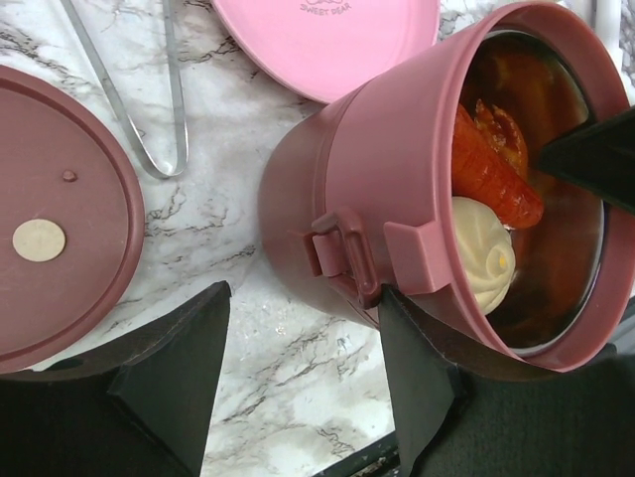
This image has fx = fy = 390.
**If only the left half of the picture were kept, would the maroon lid be cropped out?**
No

**If this photo were cropped to just its left half, would most of the maroon lid survive the crop?**
Yes

